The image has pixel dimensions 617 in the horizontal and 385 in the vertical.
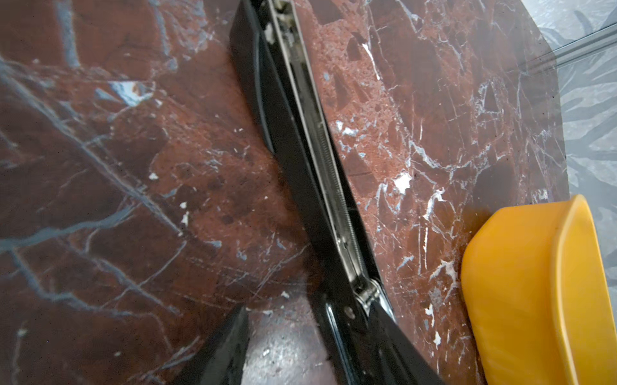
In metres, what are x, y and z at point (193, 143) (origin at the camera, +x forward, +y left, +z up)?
(0.098, 0.051, 0.020)

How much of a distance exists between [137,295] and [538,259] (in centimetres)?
24.2

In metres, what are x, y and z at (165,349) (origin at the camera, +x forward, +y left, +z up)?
(0.086, 0.056, -0.059)

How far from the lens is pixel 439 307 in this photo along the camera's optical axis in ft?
0.60

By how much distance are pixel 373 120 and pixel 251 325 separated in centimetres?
14.5

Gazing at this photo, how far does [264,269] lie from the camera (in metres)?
0.11

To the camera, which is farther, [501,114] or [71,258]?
[501,114]

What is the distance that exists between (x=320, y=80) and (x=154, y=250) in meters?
0.12

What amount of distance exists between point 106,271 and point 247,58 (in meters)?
0.10

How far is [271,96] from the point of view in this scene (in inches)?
3.92

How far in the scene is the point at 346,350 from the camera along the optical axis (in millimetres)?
122

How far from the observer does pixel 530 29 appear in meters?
0.41

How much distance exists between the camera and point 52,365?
0.07 metres

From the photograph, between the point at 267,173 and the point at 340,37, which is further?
the point at 340,37

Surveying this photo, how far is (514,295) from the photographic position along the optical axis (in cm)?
15.9

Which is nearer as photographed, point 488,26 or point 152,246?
point 152,246

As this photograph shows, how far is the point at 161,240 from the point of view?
0.290 ft
